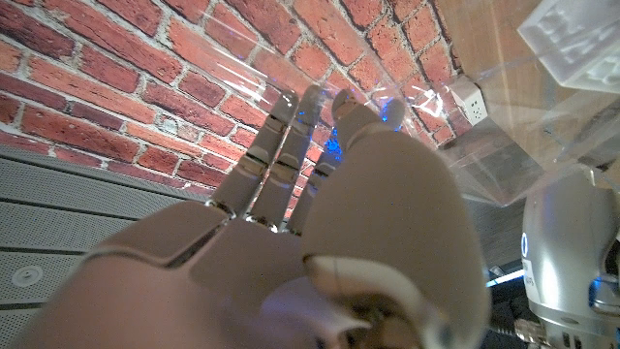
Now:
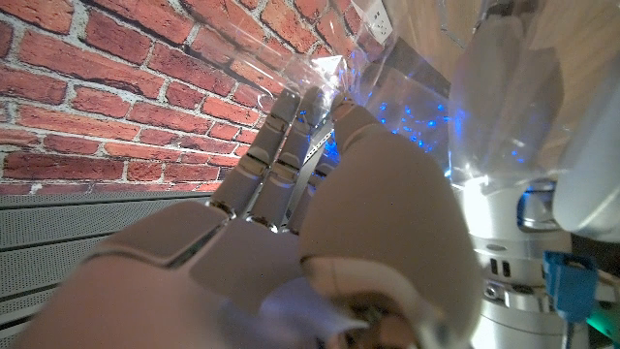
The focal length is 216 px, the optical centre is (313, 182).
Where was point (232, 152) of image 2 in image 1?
hidden
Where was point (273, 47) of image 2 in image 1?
hidden
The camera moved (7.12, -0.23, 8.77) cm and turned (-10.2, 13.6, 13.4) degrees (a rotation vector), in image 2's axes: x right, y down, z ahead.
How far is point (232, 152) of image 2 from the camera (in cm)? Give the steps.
Match in image 1: hidden, so can't triangulate
Depth by eye: about 79.1 cm
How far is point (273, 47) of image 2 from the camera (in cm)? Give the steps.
Match in image 1: hidden, so can't triangulate
Depth by eye: about 54.6 cm
